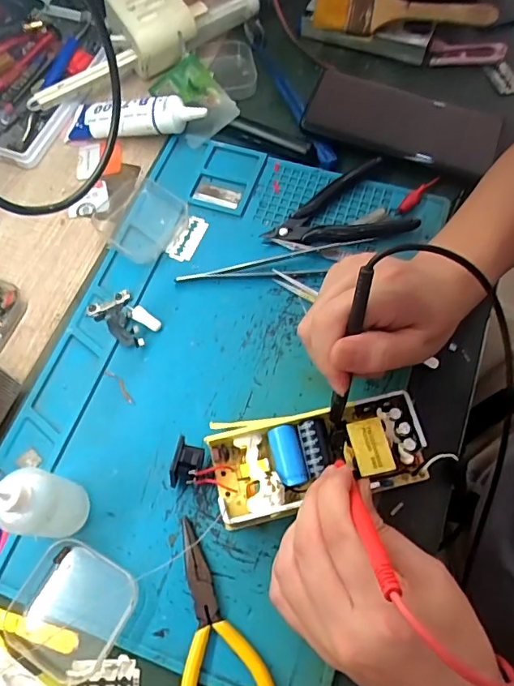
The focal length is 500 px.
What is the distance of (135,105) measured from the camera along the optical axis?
428 millimetres

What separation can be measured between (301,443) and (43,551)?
175 mm

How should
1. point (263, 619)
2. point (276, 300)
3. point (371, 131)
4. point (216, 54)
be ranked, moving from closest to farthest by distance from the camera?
1. point (263, 619)
2. point (276, 300)
3. point (371, 131)
4. point (216, 54)

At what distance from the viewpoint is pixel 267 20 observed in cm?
48.2

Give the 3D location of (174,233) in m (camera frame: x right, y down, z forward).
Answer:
(-0.066, -0.087, 0.398)

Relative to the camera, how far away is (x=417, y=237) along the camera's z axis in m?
0.39

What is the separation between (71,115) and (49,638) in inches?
17.00

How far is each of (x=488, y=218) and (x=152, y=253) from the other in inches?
9.60

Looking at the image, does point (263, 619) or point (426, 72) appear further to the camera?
point (426, 72)

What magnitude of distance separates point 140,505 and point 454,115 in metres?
0.40

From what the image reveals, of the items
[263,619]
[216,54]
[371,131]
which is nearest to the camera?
[263,619]

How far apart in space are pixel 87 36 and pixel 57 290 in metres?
0.29

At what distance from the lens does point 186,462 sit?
1.009 ft

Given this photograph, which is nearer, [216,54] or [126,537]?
[126,537]

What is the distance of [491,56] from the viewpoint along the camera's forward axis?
1.500ft

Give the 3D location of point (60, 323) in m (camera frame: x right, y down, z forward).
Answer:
(-0.151, -0.015, 0.383)

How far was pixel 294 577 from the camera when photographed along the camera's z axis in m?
0.26

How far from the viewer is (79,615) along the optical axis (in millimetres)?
298

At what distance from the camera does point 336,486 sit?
0.27 metres

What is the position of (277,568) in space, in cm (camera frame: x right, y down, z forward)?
(1.1, 12.0, 26.6)

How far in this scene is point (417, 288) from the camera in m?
0.27

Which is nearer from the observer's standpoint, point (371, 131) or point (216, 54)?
point (371, 131)

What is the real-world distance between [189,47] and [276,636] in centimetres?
48.9
